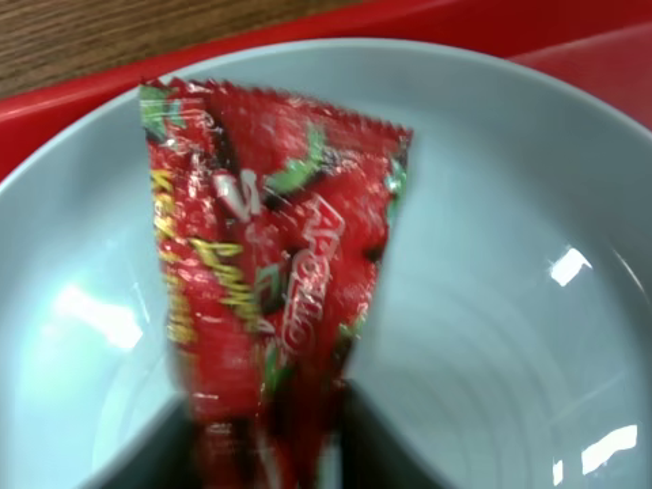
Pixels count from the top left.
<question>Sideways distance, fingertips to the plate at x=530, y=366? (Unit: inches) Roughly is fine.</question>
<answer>right 2</answer>
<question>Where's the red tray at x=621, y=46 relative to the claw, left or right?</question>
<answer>right</answer>
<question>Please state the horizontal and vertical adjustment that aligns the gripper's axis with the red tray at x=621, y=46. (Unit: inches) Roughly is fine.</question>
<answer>right 3 / up 3</answer>
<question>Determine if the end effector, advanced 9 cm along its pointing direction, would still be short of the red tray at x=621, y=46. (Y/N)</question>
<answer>N</answer>
